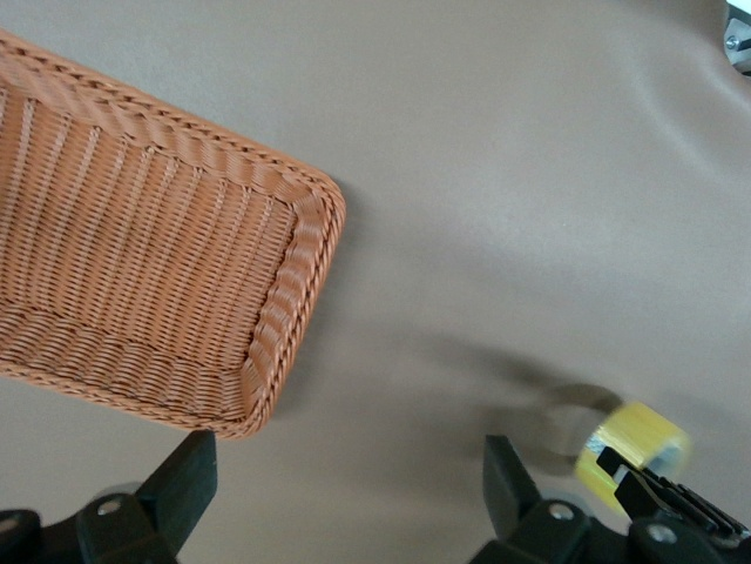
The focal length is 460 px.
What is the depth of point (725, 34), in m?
0.44
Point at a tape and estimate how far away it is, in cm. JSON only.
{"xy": [637, 431], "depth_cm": 44.4}
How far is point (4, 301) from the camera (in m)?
0.40
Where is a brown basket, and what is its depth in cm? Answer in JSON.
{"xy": [168, 243], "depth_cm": 40.7}
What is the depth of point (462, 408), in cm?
49.9
